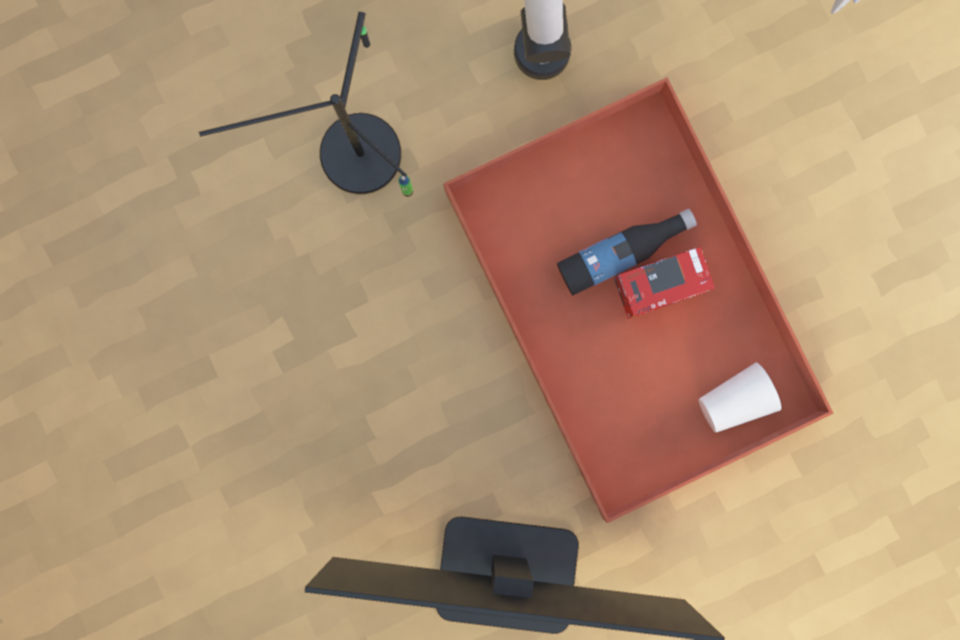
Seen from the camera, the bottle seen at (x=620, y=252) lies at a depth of two hundred fifteen centimetres.
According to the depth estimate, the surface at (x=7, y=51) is two hundred twenty-three centimetres from the camera.
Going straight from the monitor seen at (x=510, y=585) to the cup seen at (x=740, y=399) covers fifty centimetres.
